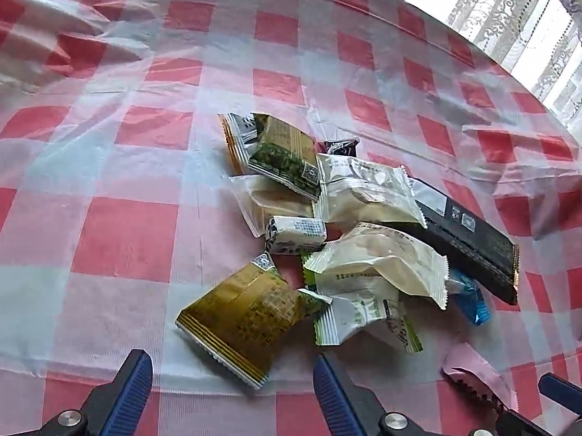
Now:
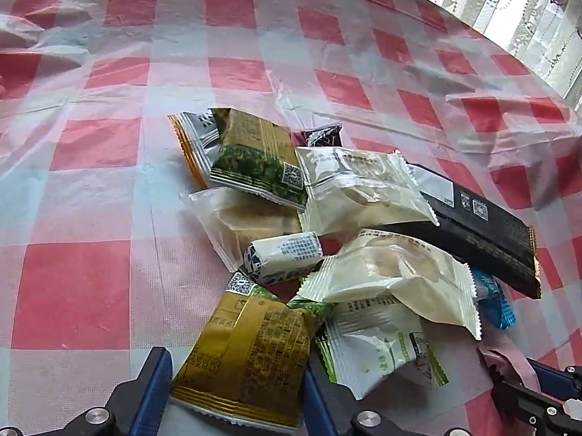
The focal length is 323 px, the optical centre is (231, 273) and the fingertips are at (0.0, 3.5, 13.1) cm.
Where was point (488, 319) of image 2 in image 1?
[463, 312]
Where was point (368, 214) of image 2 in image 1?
[367, 211]
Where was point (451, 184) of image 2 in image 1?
[445, 198]
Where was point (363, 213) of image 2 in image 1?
[364, 209]
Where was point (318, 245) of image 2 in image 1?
[324, 229]
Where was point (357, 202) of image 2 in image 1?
[360, 200]
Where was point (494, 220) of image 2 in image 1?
[480, 232]
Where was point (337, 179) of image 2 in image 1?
[346, 181]
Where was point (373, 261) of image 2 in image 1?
[364, 245]
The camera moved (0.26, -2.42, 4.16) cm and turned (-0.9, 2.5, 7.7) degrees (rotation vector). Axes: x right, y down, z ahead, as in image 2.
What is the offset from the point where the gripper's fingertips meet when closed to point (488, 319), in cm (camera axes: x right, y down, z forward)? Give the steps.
Match in image 1: (463, 312)
Lens distortion: too large to triangulate
Depth ~ 15.0 cm
Right of the camera ~ 15.8 cm
Down from the camera ~ 2.8 cm
Offset = (right, down, depth) - fingertips = (15.8, 2.8, 15.0) - (0.0, 3.5, 13.1) = (15.8, -0.7, 1.9) cm
Is that point where the fingertips would close? no
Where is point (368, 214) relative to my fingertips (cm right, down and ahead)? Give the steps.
Match in image 1: (367, 211)
Lens distortion: too large to triangulate
Depth ~ 15.4 cm
Right of the camera ~ 7.1 cm
Down from the camera ~ -3.0 cm
Offset = (right, down, depth) - fingertips = (7.1, -3.0, 15.4) - (0.0, 3.5, 13.1) = (7.1, -6.5, 2.3) cm
Is that point where the fingertips would close? no
